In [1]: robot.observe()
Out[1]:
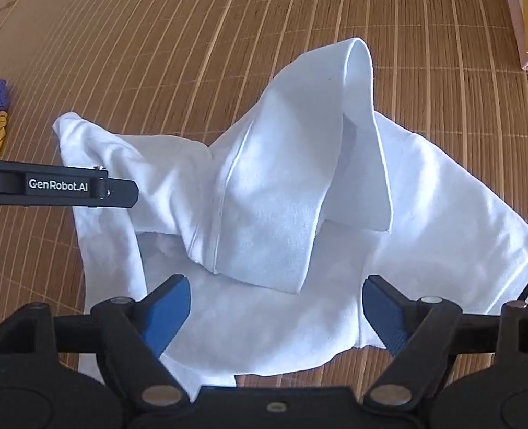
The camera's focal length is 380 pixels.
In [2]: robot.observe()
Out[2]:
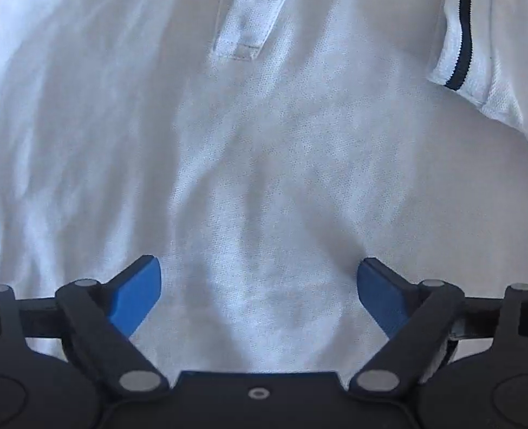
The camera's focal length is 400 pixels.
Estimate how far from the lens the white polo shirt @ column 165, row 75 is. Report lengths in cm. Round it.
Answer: 16
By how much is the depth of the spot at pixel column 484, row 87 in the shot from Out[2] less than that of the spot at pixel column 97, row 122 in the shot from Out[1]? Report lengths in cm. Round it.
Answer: 28
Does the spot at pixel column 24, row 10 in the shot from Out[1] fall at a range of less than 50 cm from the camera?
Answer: nope
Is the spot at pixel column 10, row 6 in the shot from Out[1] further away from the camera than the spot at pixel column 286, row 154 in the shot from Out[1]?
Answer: yep
